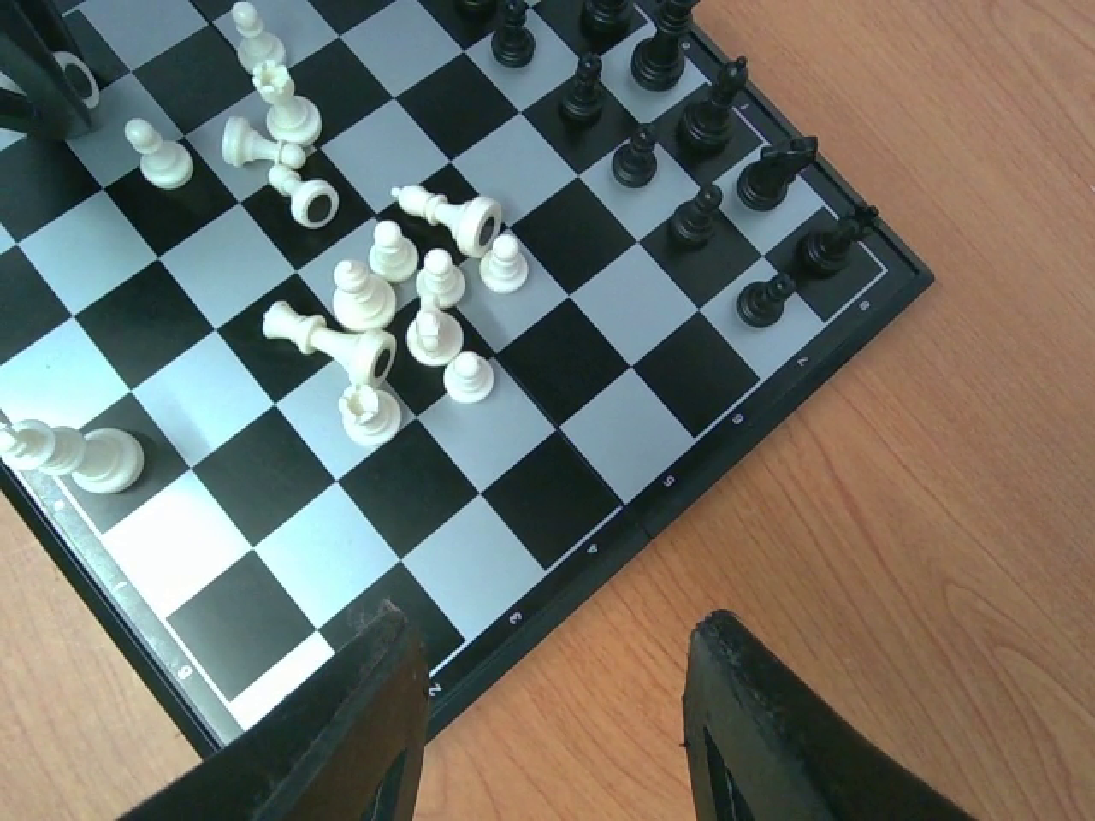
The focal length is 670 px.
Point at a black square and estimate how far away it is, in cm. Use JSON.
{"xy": [242, 625], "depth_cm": 19.8}
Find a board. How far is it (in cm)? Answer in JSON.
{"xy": [264, 531], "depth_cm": 20.3}
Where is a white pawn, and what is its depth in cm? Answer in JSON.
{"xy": [165, 161], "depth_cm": 21.4}
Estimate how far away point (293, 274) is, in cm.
21.9
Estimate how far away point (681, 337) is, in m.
0.23
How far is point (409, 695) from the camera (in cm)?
8.4
